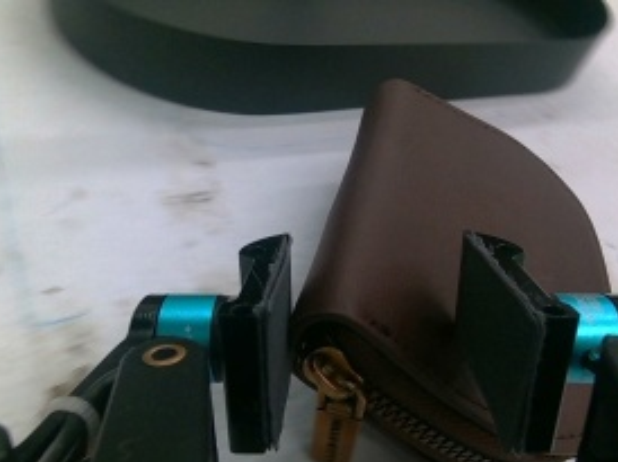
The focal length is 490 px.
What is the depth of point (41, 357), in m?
0.118
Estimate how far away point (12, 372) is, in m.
0.114
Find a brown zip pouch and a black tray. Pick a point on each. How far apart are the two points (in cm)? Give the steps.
Brown zip pouch: at (445, 179), depth: about 15.1 cm
Black tray: at (258, 57), depth: about 17.2 cm
Gap in the image plane: about 7.7 cm
Depth gap = 17.2 - 15.1 = 2.1 cm
Straight-line distance = sqrt(gap in the image plane^2 + depth gap^2) = sqrt(7.7^2 + 2.1^2) = 8.0 cm
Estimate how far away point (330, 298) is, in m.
0.096
